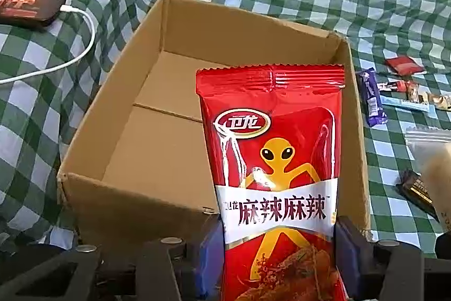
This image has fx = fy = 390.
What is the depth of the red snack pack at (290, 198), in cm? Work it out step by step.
Actual span ≈ 4.7 cm
Endpoints: (218, 200), (336, 197)
Span in pixels = √((336 − 218)² + (200 − 197)²) = 118 px
Distance = focal length × actual span / span in pixels = 390 × 4.7 / 118 = 15.5 cm
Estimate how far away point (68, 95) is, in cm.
42.8
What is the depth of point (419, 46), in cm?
83.9
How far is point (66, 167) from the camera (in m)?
0.303
